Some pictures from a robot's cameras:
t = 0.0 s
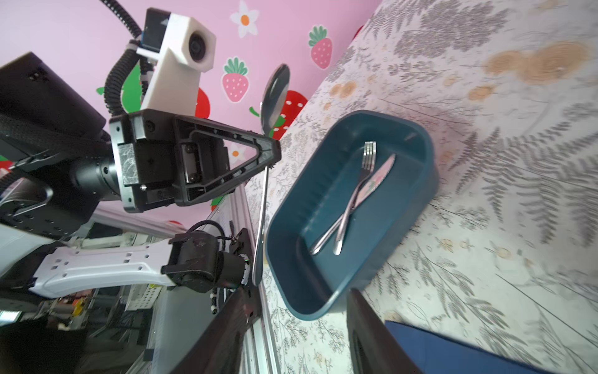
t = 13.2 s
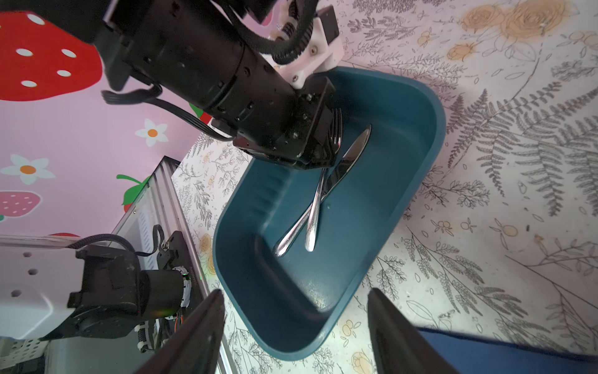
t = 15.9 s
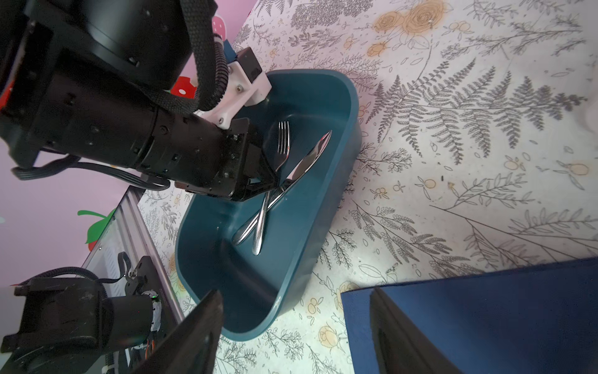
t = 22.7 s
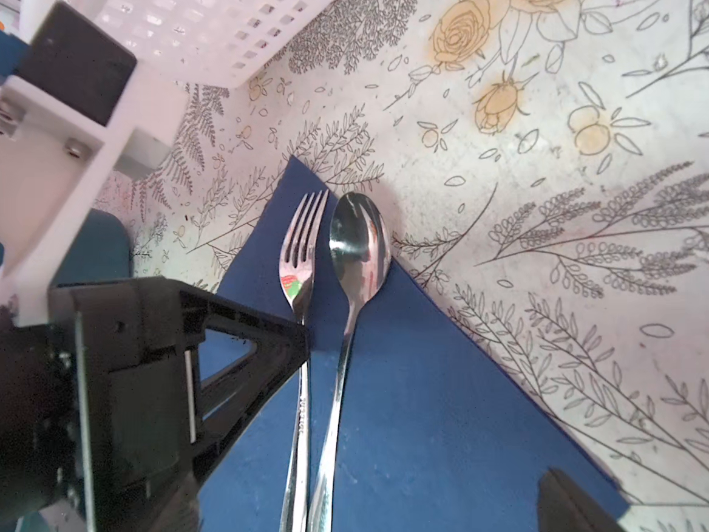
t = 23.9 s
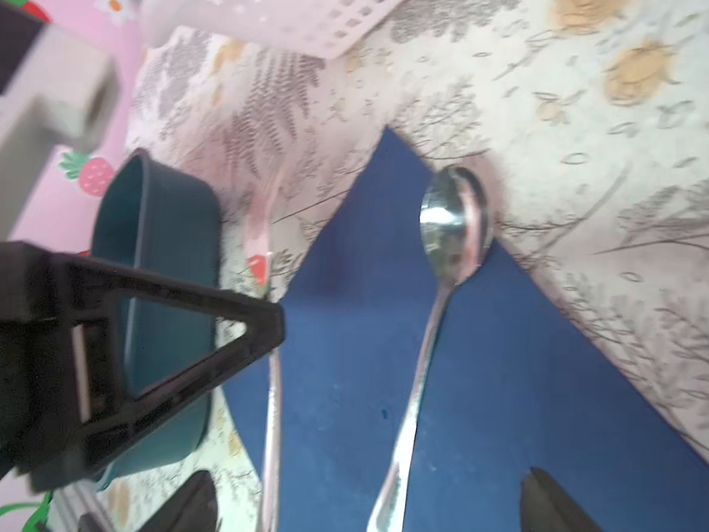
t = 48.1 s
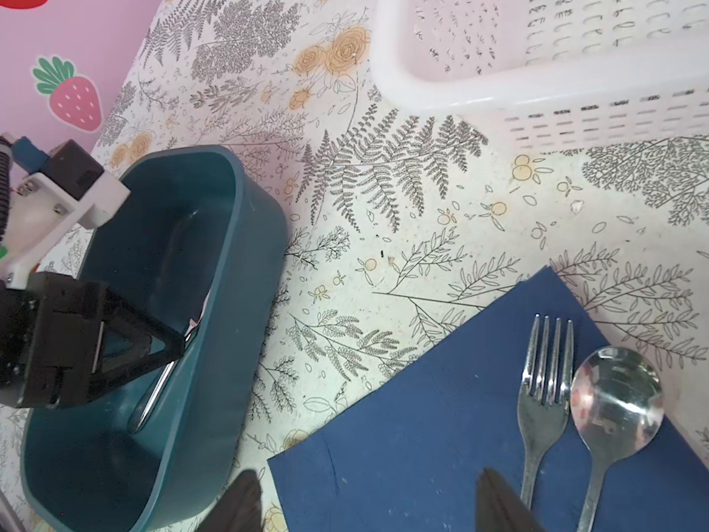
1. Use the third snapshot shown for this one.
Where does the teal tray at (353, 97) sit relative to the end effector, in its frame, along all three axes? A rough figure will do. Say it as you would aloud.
right five centimetres, then up seven centimetres, then forward thirteen centimetres
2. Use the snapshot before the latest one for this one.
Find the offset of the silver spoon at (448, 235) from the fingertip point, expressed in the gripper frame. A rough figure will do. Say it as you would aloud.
right four centimetres, then up two centimetres, then forward ten centimetres
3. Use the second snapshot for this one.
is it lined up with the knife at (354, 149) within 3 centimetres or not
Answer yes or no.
no
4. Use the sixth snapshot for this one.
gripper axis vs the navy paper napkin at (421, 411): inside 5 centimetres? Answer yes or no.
no
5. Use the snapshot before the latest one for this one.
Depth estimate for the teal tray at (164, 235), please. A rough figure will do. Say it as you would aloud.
thirty-one centimetres
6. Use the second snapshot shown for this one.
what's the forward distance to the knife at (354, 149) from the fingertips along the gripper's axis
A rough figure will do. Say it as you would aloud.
seventeen centimetres
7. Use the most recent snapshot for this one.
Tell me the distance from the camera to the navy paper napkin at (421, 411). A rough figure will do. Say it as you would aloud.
twenty-three centimetres
